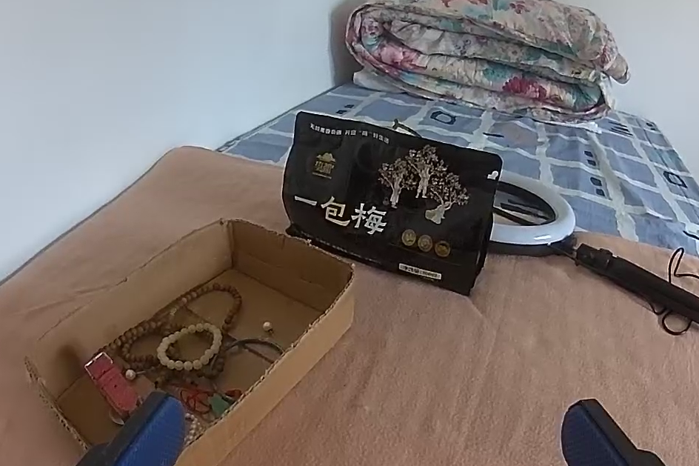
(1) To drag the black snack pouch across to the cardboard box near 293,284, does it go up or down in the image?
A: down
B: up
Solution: A
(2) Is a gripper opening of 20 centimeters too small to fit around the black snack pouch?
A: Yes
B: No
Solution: B
